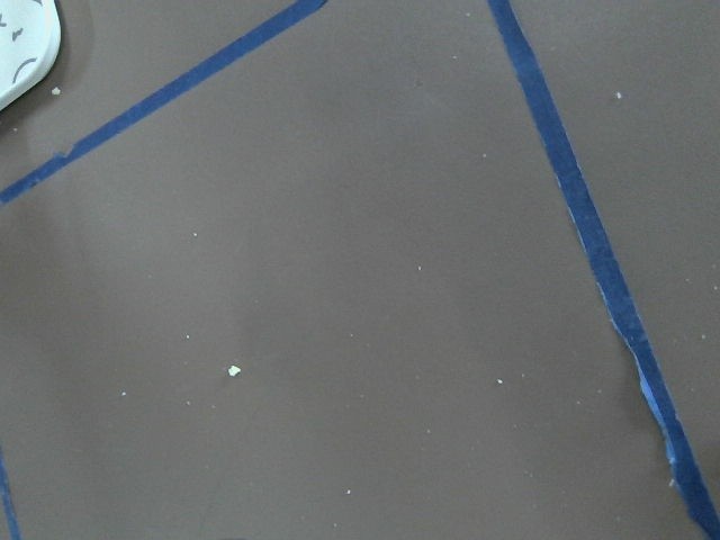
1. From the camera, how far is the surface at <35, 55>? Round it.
approx. 33 centimeters
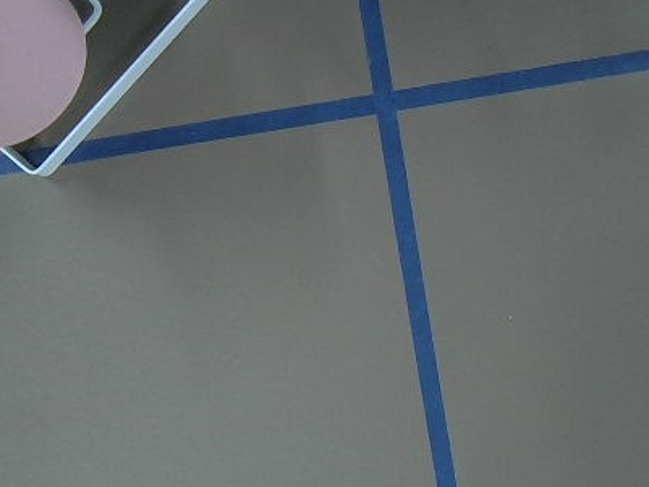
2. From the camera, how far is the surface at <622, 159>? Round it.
approx. 37 centimeters
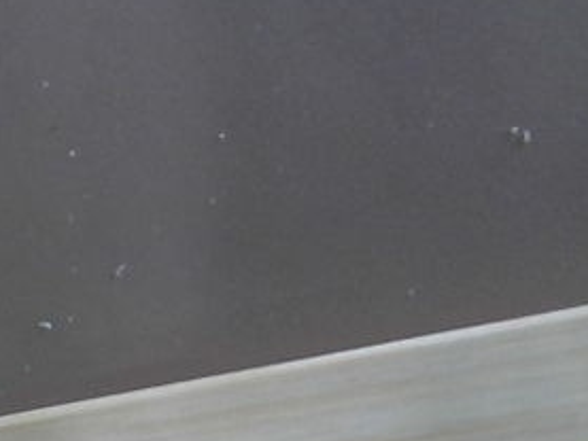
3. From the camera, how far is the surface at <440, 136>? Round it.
approx. 20 centimeters
